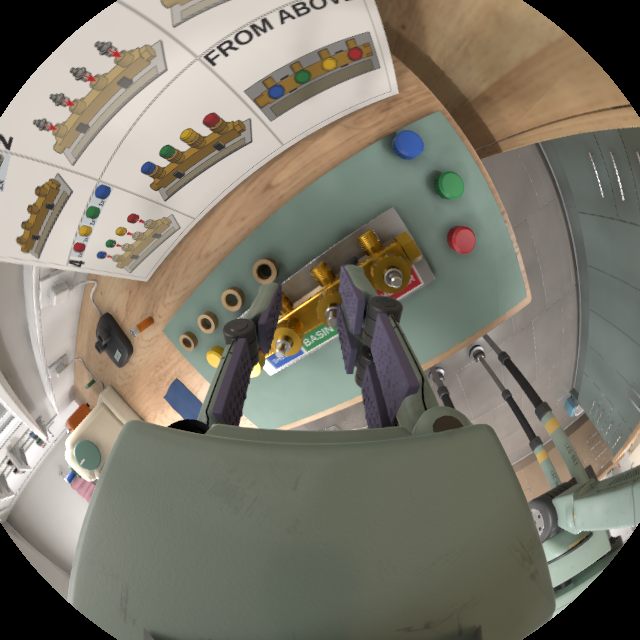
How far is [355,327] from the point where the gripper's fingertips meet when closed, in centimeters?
3.7

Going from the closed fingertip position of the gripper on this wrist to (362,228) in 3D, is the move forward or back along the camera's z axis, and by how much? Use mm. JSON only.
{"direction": "forward", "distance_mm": 86}

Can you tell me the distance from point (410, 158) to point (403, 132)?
0.094 feet

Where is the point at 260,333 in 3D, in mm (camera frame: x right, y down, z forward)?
(-27, 6, 102)

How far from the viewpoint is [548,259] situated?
0.80 metres

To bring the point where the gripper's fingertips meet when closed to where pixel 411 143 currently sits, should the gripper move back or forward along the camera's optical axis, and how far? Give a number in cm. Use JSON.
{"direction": "forward", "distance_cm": 2.9}

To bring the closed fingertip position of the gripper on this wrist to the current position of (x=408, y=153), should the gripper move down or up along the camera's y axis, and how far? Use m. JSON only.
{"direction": "up", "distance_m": 0.153}

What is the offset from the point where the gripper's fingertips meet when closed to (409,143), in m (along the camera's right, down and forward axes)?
(0.091, -0.163, 0.030)

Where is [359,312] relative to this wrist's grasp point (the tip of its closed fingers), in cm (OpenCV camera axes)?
(2.3, 0.2, -3.3)

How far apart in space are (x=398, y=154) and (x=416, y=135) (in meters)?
0.03

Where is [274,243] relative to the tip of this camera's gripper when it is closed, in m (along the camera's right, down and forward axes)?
(-0.044, -0.078, 0.107)

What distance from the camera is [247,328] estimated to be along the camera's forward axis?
0.09 m

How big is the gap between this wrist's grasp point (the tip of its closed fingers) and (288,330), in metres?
0.07

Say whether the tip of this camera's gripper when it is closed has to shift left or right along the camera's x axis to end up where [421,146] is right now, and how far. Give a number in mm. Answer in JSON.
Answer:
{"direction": "right", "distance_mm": 103}

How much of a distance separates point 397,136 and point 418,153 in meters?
0.03

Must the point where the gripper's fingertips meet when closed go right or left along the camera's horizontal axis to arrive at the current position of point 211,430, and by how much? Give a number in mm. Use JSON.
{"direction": "left", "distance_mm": 17}

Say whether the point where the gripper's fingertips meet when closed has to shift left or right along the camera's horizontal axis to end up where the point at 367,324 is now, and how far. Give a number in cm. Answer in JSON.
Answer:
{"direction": "right", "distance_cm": 2.6}

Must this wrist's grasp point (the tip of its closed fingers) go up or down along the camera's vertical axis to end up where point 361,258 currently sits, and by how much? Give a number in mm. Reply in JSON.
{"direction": "up", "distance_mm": 55}

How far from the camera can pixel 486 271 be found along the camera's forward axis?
0.22 metres

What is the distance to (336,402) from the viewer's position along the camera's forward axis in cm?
32.8
